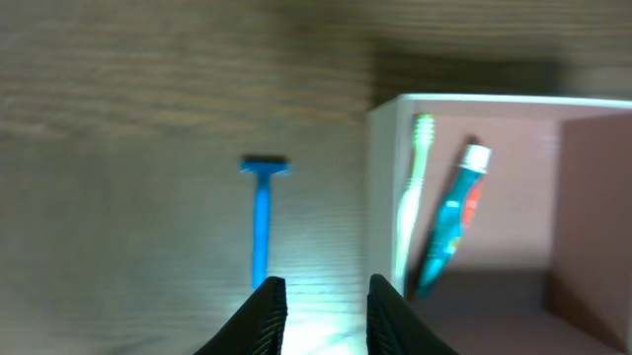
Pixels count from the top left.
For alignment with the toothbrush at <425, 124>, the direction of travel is right.
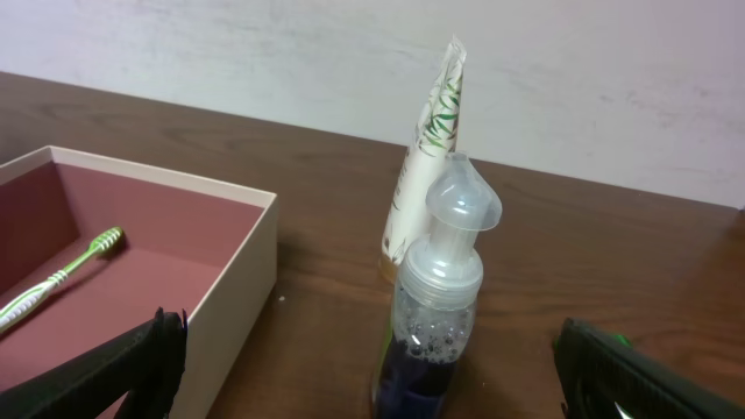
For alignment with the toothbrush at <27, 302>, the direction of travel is left.
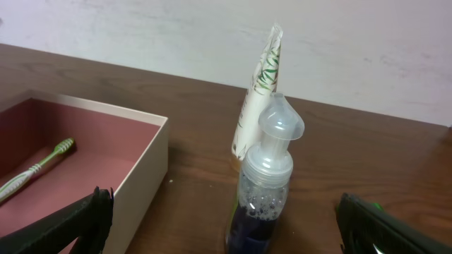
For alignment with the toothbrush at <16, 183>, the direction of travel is left.
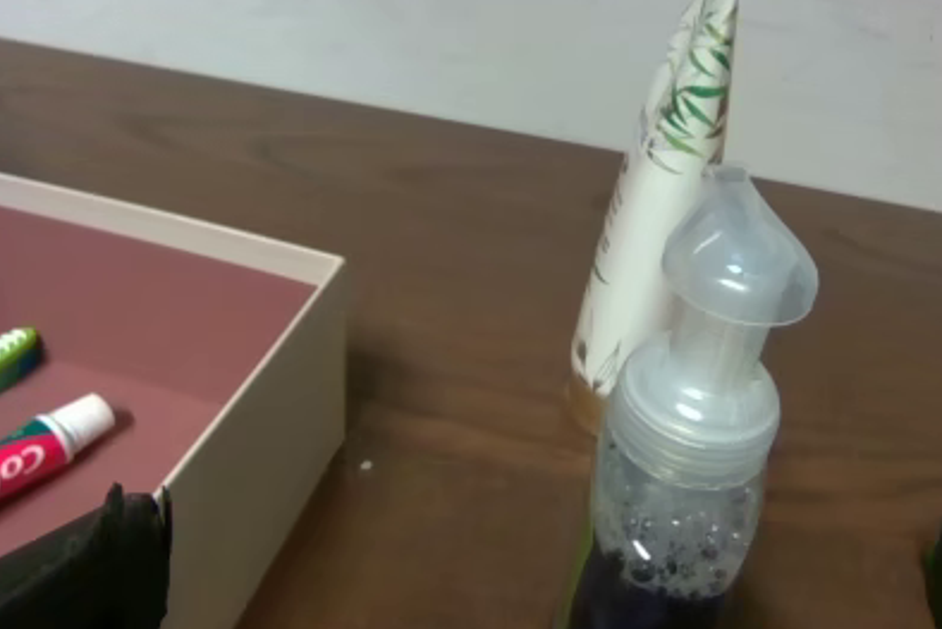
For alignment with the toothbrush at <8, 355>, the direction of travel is left.
